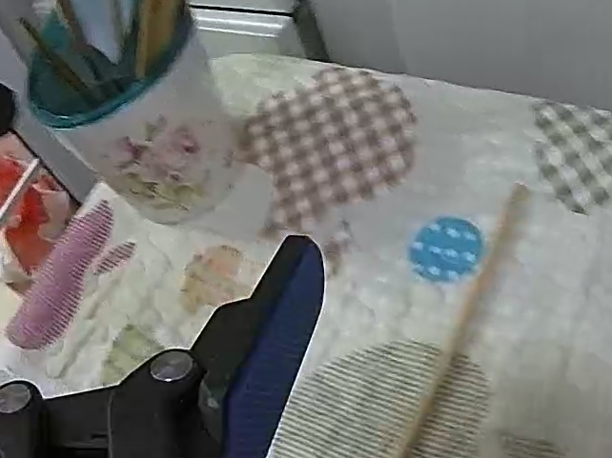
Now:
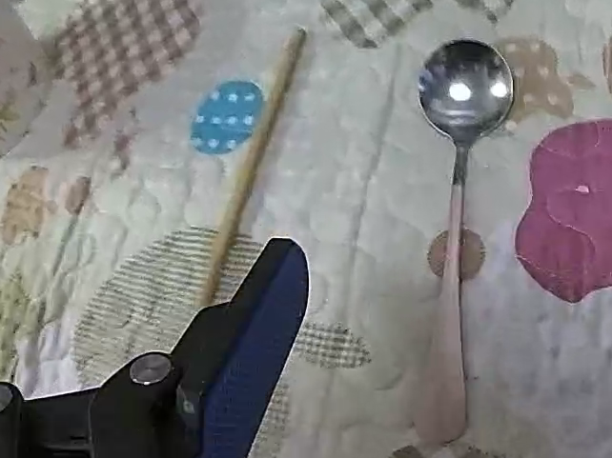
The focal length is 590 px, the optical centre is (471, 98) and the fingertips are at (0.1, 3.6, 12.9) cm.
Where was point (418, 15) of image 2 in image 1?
out of view
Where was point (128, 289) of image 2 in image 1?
[337, 384]
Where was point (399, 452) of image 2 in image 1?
out of view
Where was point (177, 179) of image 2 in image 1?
[395, 296]
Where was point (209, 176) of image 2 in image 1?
[428, 300]
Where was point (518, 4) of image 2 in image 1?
out of view
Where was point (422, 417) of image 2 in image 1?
out of view
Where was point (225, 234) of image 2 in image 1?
[448, 354]
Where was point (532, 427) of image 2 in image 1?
out of view
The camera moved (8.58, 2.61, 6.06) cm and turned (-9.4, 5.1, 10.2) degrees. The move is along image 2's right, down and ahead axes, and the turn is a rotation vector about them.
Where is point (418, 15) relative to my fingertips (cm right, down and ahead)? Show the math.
Match in image 1: out of view, so can't triangulate
Depth ≈ 28.2 cm
Right of the camera = (x − centre x) × depth ÷ focal length = (418 − 471) × 28.2 ÷ 590 = -2.5 cm
Down from the camera = (y − centre y) × depth ÷ focal length = (15 − 98) × 28.2 ÷ 590 = -4.0 cm
Offset = (right, down, depth) − fingertips = (-2.5, -4.0, 28.2) − (0.1, 3.6, 12.9) = (-2.6, -7.6, 15.3) cm
Would the fingertips close on that exact spot? no
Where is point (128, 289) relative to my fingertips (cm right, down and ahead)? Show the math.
Match in image 1: (337, 384)
Lens distortion: too large to triangulate
Depth ≈ 22.4 cm
Right of the camera ≈ -15.6 cm
Down from the camera ≈ 8.7 cm
Offset = (right, down, depth) − fingertips = (-15.6, 8.7, 22.4) − (0.1, 3.6, 12.9) = (-15.7, 5.1, 9.5) cm
Would the fingertips close on that exact spot? no
